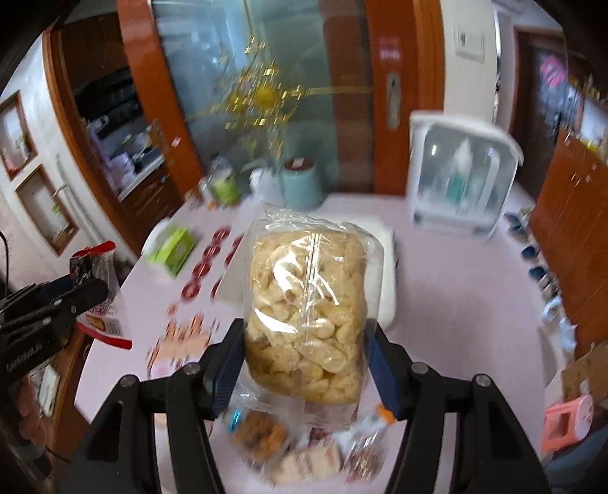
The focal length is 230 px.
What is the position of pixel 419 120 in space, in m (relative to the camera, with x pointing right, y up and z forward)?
(0.236, 0.291, 0.369)

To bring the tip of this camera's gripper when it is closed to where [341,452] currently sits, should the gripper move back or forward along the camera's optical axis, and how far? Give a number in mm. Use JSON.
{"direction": "forward", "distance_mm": 136}

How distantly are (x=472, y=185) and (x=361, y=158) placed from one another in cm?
34.1

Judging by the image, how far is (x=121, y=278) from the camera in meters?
1.28

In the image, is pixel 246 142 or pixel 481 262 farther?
pixel 246 142

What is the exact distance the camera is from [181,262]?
1.925 ft

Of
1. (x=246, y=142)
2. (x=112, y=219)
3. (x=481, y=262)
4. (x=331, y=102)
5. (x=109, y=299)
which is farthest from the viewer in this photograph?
(x=112, y=219)

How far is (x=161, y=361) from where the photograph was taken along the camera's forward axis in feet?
1.34

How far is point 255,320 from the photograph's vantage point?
102 mm

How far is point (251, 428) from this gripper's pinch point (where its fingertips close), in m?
0.28

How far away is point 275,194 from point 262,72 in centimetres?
37.1

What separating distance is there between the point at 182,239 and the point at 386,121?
648 mm

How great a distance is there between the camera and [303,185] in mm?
610

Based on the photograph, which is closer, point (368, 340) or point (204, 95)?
point (368, 340)

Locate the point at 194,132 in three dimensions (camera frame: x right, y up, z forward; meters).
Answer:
(-0.378, 0.443, 0.641)

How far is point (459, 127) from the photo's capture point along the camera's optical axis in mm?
336

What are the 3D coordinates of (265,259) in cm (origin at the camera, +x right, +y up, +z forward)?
(-1.8, 0.1, 10.5)

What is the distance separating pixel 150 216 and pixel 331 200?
137.5 cm

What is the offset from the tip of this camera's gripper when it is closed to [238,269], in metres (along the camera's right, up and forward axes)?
(-0.140, 0.020, 0.343)

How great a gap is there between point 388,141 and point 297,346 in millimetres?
639

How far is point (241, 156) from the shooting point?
28.23 inches

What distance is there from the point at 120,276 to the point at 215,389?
1.76 meters

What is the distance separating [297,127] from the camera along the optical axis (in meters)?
0.60

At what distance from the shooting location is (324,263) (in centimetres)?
9.9

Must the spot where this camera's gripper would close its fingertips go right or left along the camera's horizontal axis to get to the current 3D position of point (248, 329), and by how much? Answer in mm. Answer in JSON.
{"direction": "left", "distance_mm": 27}

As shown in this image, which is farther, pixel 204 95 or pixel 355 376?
pixel 204 95

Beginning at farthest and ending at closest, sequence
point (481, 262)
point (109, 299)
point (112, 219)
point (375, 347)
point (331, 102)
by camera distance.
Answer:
point (112, 219), point (331, 102), point (481, 262), point (109, 299), point (375, 347)
